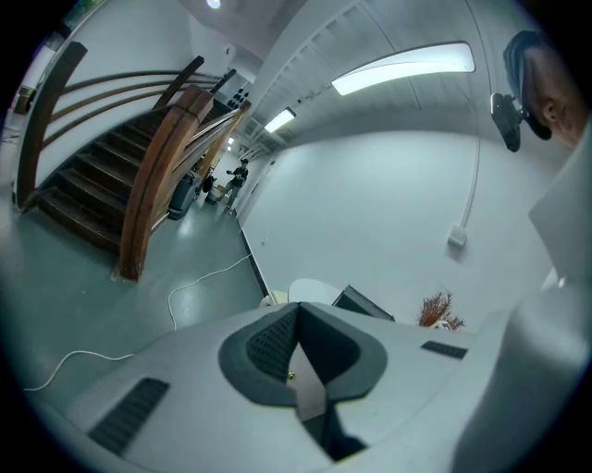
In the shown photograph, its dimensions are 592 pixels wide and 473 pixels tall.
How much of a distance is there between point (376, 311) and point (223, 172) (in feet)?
15.127

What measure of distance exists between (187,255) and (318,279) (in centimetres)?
137.3

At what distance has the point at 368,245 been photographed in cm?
85.6

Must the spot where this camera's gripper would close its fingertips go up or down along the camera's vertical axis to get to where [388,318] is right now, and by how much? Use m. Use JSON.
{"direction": "down", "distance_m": 0.271}

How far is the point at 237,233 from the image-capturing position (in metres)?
2.742

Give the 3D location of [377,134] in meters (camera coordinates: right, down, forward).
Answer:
(0.826, -1.029, 1.112)

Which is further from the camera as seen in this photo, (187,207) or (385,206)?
(187,207)

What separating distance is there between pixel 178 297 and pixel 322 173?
72.39 inches

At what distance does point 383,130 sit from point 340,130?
28.24 inches

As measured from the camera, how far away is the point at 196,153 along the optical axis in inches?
48.04

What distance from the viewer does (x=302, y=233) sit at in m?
1.386

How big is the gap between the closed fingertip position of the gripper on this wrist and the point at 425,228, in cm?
89.1

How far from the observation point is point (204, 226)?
82.43 inches

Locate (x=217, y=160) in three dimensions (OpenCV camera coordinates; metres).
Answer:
(-2.295, -2.214, 3.488)

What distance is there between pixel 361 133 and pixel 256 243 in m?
2.024

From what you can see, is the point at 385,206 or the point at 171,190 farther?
the point at 171,190

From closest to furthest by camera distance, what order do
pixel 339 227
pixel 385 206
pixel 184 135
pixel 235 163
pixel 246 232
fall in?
pixel 184 135
pixel 385 206
pixel 339 227
pixel 246 232
pixel 235 163

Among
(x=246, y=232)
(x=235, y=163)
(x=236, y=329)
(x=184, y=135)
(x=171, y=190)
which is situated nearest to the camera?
(x=236, y=329)

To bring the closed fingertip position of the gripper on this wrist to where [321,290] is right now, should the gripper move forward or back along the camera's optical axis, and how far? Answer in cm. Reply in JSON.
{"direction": "forward", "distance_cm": 45.8}

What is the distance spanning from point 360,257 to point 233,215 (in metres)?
3.633

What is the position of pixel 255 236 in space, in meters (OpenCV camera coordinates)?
(-0.651, 0.022, 2.194)

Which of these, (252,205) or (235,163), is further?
(235,163)

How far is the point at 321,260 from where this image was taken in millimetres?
1093

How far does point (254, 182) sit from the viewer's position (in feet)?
11.984

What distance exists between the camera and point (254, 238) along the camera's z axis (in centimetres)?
220.1

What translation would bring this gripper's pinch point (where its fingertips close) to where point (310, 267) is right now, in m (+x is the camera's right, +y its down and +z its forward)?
(0.110, 0.215, 1.040)

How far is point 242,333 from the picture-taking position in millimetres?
62
